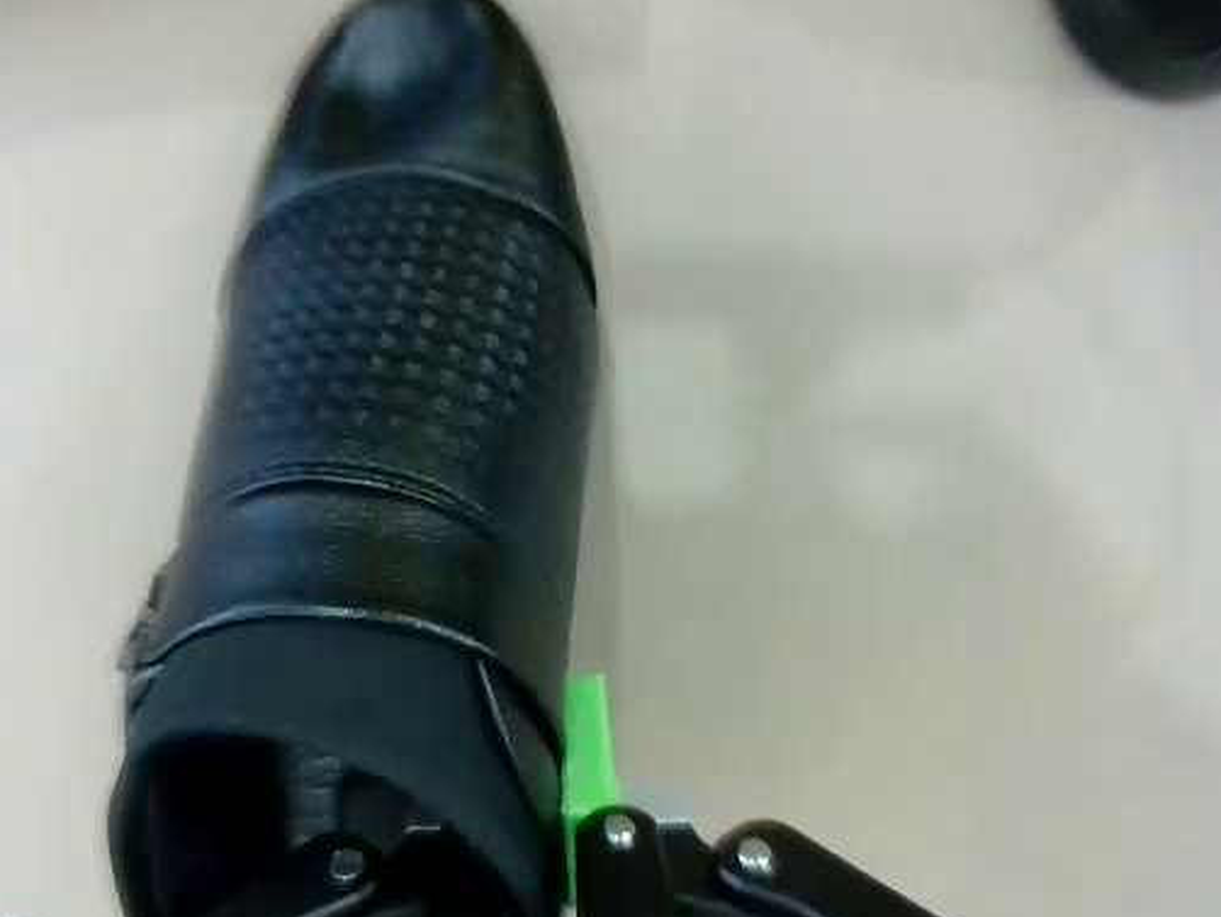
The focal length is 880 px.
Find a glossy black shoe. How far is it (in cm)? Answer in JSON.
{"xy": [346, 657], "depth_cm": 10.5}
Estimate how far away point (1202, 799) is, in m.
0.187
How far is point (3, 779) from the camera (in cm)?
26.2
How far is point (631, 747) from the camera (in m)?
0.216
